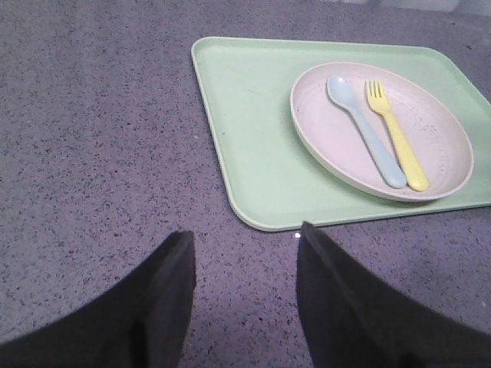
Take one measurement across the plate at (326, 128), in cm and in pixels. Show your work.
Actual size ≈ 19.4 cm
Edges: (292, 89), (469, 177)
Apparent size = √((469 - 292)² + (177 - 89)²) = 198 px
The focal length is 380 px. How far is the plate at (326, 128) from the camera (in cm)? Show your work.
Distance from the camera = focal length · actual size / apparent size = 380 · 19.4 / 198 = 37.2 cm
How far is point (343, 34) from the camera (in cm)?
56.0
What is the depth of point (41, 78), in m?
0.37
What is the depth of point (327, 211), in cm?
34.0
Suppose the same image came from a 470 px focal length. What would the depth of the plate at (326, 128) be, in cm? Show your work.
Distance from the camera = focal length · actual size / apparent size = 470 · 19.4 / 198 = 46.1 cm
